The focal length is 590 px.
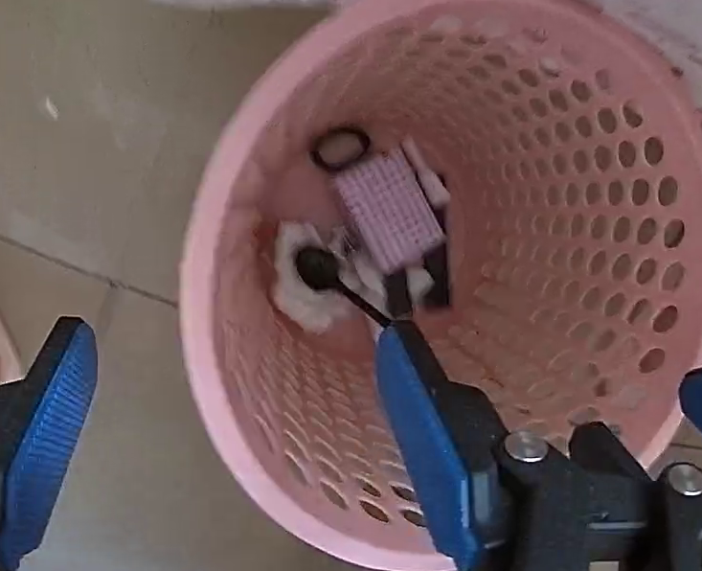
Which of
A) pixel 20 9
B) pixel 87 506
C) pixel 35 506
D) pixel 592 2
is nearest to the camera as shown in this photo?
pixel 35 506

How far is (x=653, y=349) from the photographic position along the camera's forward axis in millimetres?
278

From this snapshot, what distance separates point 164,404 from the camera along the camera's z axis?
0.420 metres

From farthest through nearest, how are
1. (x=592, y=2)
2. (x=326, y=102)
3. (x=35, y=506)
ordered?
(x=326, y=102) → (x=592, y=2) → (x=35, y=506)

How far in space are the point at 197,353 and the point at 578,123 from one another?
0.220 meters

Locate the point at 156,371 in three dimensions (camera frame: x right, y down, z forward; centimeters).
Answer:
(-13.9, 6.6, 41.3)

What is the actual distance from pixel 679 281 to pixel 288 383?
0.696ft

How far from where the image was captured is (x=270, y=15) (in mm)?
378

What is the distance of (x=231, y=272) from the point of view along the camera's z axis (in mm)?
240

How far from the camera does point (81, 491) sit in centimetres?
41.9

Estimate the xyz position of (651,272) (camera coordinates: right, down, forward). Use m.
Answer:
(0.161, 0.000, 0.286)

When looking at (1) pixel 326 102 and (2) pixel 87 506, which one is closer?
(1) pixel 326 102

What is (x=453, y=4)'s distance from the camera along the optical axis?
198 mm

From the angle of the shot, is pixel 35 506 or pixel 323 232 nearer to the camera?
pixel 35 506

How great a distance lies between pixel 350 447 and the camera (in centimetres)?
29.9

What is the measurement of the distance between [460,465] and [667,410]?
22.8 centimetres

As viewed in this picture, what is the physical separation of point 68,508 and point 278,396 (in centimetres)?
26.7

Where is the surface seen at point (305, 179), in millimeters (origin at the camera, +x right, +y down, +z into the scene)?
(-31, -72, 398)

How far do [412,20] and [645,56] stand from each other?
106 mm

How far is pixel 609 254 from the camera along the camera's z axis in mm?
314

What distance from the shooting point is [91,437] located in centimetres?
41.2

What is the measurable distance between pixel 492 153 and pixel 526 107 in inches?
2.85

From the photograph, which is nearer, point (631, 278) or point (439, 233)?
point (631, 278)
